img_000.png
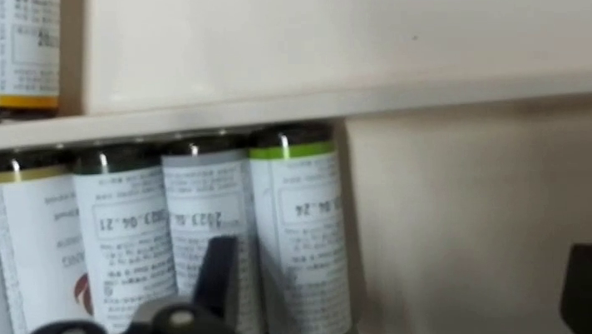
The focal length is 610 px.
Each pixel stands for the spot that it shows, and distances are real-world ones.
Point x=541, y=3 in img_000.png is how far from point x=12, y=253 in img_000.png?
Around 16.1 cm.

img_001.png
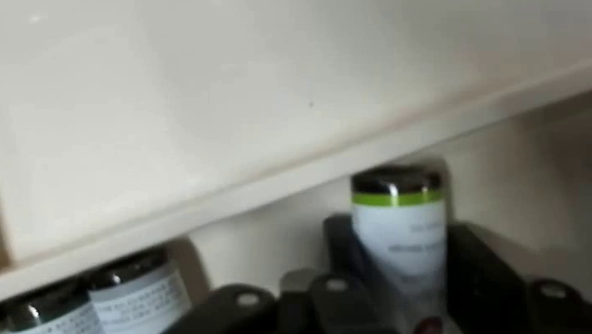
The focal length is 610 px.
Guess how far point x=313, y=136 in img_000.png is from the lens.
Approximately 16.1 cm.

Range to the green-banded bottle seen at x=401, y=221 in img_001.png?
Its depth is about 15.2 cm.

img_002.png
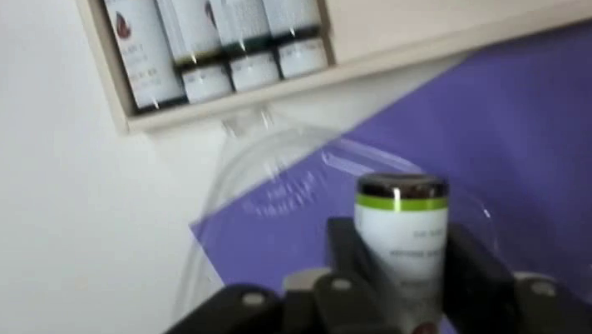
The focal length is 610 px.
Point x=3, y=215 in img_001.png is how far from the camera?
About 17.7 cm.

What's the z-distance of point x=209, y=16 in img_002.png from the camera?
It's 28.5 cm away.

